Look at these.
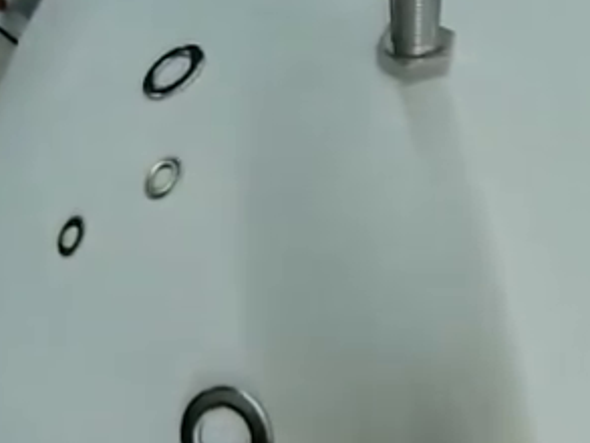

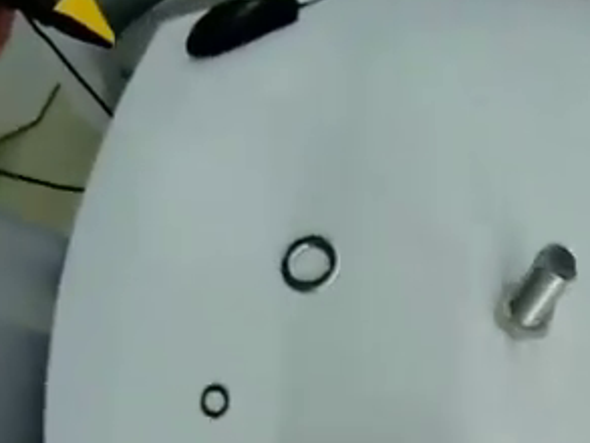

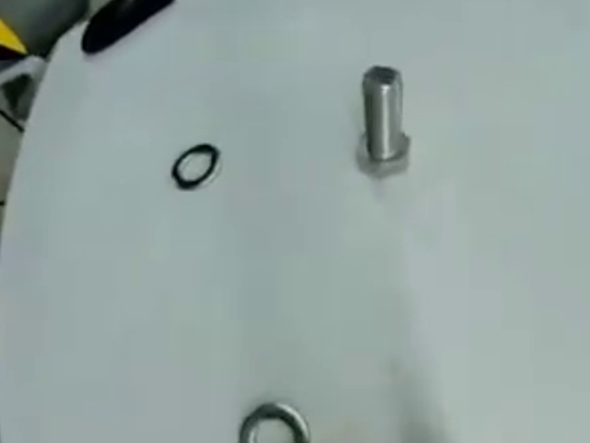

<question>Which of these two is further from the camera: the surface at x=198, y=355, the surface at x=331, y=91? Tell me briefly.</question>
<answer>the surface at x=331, y=91</answer>
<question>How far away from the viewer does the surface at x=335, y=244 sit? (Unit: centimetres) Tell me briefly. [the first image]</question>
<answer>It's 14.8 centimeters away.</answer>
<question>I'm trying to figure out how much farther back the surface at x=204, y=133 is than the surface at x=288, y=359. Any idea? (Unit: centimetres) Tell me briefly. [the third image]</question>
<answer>That's about 8.8 centimeters.</answer>
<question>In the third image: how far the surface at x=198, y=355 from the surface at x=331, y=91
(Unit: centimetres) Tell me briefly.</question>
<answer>Somewhere around 18.7 centimeters.</answer>
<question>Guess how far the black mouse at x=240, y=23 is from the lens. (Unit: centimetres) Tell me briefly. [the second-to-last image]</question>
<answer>It's about 36.6 centimeters away.</answer>
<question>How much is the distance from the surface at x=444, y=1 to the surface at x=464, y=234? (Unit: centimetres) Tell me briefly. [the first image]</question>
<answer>About 12.9 centimeters, straight-line.</answer>
